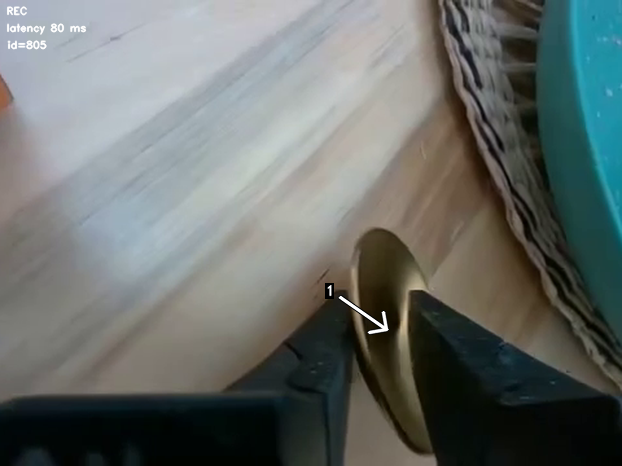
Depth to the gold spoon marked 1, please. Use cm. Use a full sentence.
Measured from the camera, the gold spoon marked 1 is 9.6 cm away.
